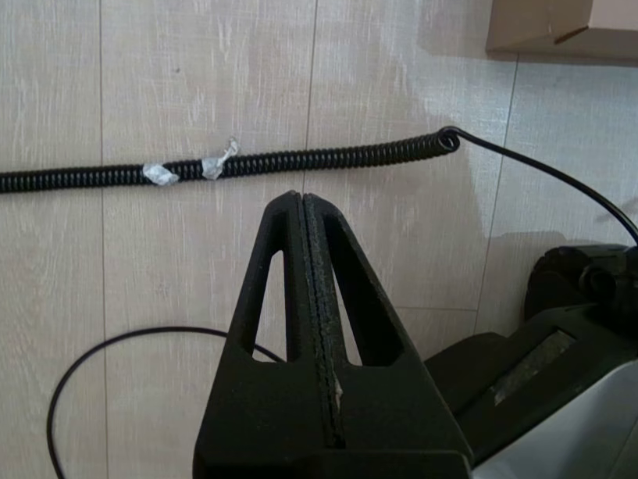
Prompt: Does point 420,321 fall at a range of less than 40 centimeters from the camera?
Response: no

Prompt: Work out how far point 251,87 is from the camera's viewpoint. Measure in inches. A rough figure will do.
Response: 19 inches

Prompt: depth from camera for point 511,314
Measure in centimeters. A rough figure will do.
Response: 58 centimeters

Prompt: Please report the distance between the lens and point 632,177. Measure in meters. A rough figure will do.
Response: 0.55 meters

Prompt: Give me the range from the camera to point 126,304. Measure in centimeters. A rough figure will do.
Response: 53 centimeters

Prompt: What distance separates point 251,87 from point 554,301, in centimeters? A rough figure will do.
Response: 36 centimeters

